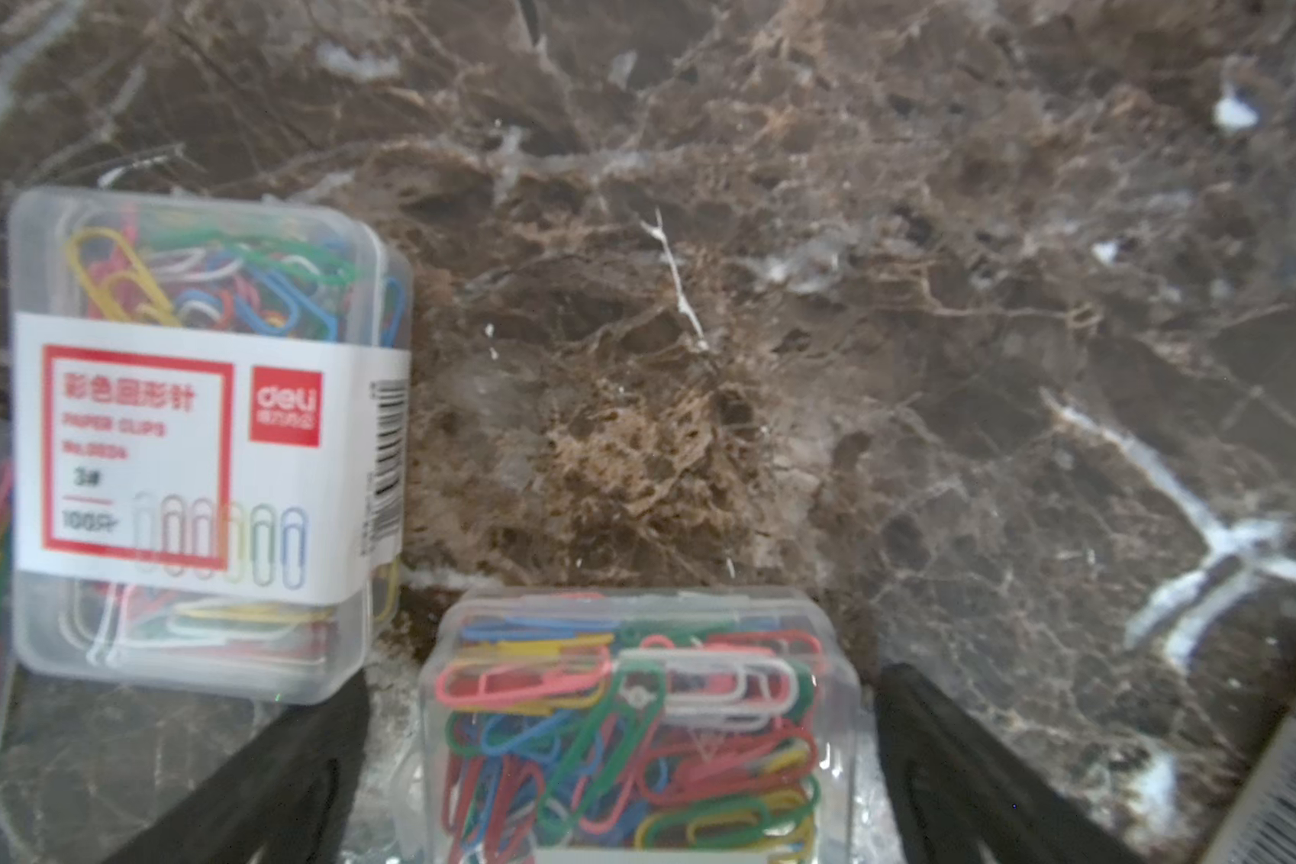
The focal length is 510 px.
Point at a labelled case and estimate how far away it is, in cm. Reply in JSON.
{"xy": [188, 270], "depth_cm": 7.2}
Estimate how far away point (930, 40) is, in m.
0.092
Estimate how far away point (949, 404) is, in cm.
9.7
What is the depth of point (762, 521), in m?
0.099
